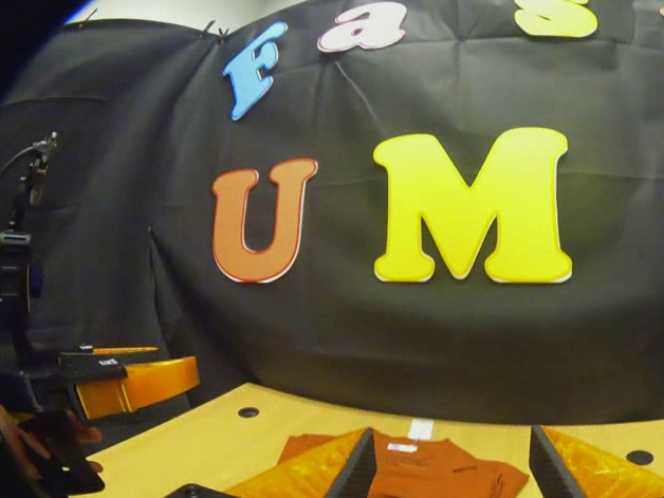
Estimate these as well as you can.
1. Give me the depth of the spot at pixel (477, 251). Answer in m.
0.533 m.
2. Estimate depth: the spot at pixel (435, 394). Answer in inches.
23.3 in.
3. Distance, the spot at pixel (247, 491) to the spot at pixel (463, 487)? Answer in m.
0.454 m.
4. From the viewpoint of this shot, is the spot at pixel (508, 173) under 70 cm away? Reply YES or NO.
YES.
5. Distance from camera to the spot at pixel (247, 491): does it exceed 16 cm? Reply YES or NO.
NO.
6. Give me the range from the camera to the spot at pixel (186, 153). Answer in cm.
89.8 cm.
